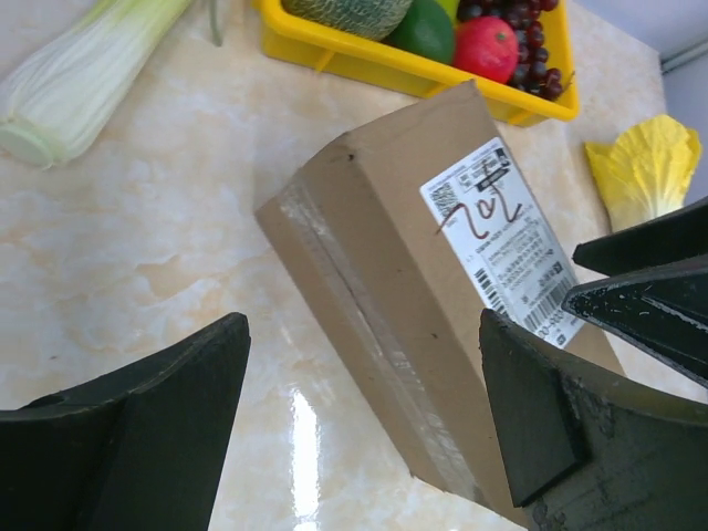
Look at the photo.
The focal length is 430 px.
point x=601, y=97 vs the tray near x=332, y=50 farther - point x=601, y=97
point x=308, y=123 distance to camera - 0.389 m
closer to viewer point x=480, y=220 vs point x=547, y=419 - point x=547, y=419
the tray near x=332, y=50 to point x=480, y=220 straight line - 0.204 m
depth diff point x=301, y=287 - point x=25, y=241 - 0.077 m
distance from camera to point x=160, y=220 - 0.315 m
